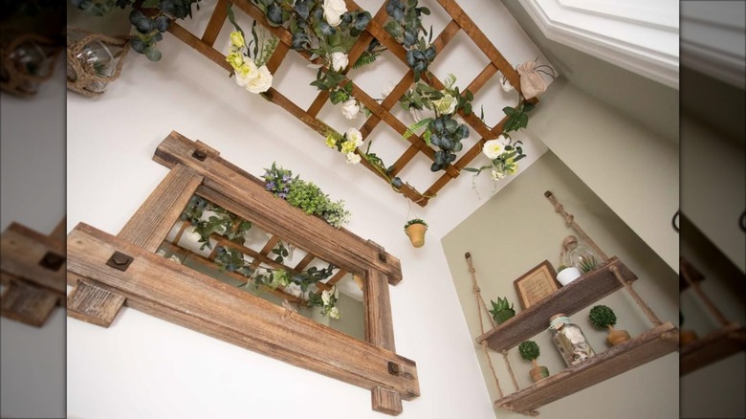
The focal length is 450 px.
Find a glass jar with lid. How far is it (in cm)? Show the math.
Pixel: (569, 340)
Edges: (553, 316), (582, 361)
Span in pixels = sqrt((582 - 553)^2 + (361 - 316)^2) = 54 px
Actual span ≈ 14.5 cm
Distance = focal length * actual span / span in pixels = 450 * 14.5 / 54 = 120.8 cm
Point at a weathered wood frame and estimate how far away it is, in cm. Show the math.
Pixel: (228, 301)
Edges: (78, 224), (414, 364)
Span in pixels = sqrt((414 - 78)^2 + (364 - 224)^2) = 364 px
Actual span ≈ 85.3 cm
Distance = focal length * actual span / span in pixels = 450 * 85.3 / 364 = 105.5 cm
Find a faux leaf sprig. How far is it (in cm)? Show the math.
Pixel: (442, 119)
Edges: (434, 88), (447, 165)
Span in pixels = sqrt((447 - 434)^2 + (165 - 88)^2) = 78 px
Actual span ≈ 25.3 cm
Distance = focal length * actual span / span in pixels = 450 * 25.3 / 78 = 146.0 cm
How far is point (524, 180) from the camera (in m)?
1.698
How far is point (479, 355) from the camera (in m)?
1.499
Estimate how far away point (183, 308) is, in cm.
91.0
